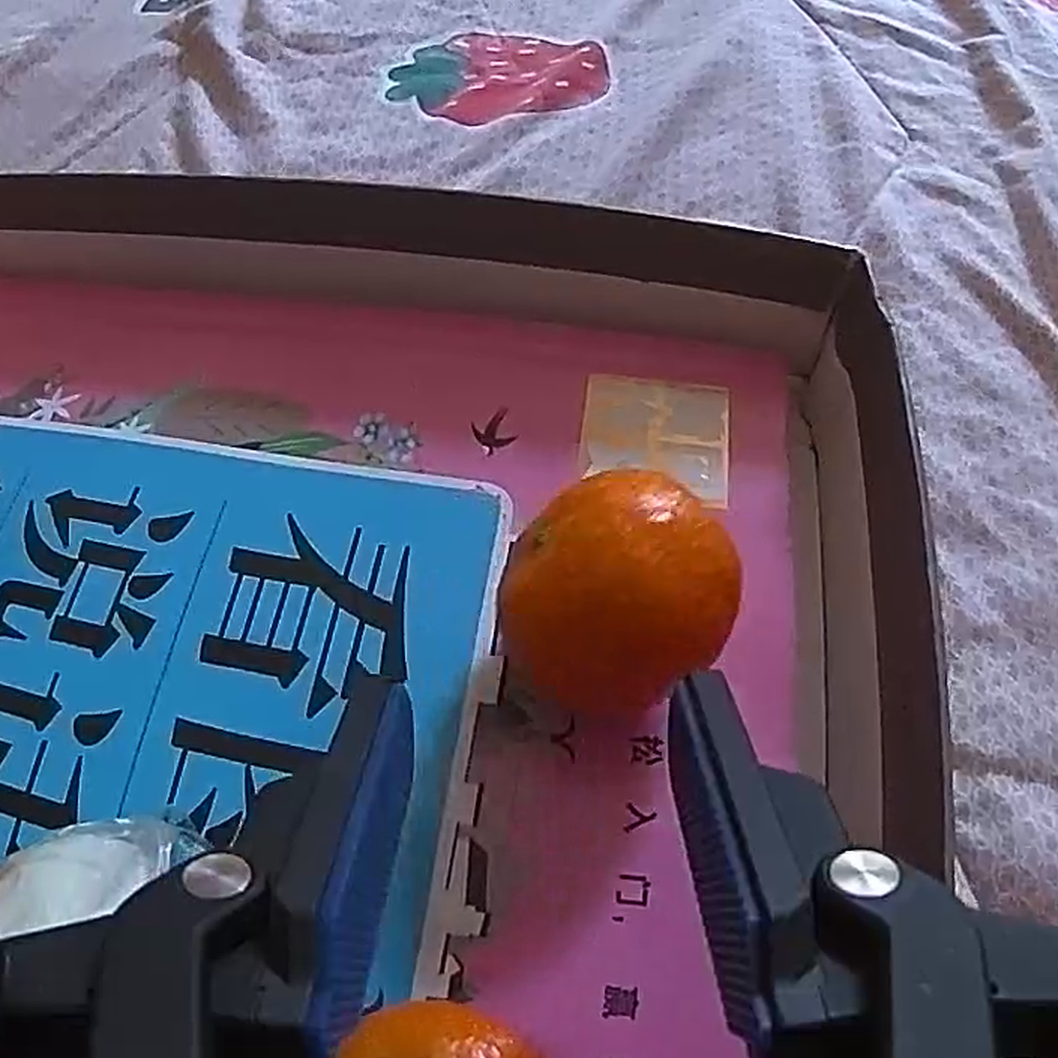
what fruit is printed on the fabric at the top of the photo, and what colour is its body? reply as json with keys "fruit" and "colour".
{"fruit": "strawberry", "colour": "red"}
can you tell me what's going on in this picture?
a black and blue two-jaw gripper is reaching over a shallow box with a pink and blue printed surface and round orange fruit in it, all on a light, wrinkled fabric.
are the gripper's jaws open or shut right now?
open
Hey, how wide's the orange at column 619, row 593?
Probably around 37mm.
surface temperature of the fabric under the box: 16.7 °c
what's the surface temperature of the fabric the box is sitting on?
16.7 °c
